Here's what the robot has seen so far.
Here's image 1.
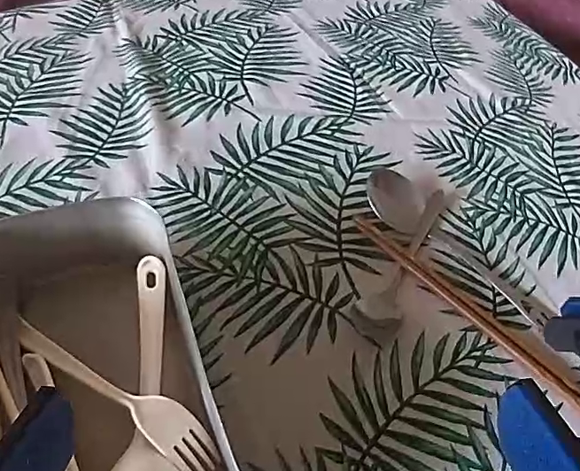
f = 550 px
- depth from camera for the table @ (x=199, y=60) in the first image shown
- 480 millimeters
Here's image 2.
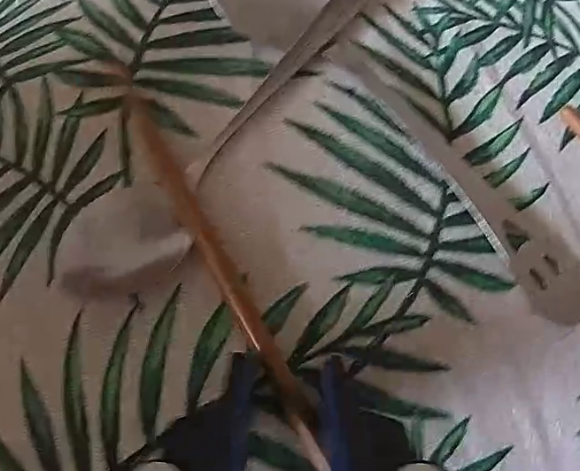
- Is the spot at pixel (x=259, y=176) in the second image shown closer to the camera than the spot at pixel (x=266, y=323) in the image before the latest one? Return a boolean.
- true
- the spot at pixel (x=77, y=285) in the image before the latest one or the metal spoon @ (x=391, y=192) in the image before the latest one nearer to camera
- the spot at pixel (x=77, y=285) in the image before the latest one
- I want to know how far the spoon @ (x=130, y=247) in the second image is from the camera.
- 142 millimeters
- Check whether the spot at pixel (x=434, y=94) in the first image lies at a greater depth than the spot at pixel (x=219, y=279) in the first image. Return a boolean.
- true
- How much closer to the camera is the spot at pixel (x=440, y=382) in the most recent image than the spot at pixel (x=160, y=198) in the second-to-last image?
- 224 millimeters
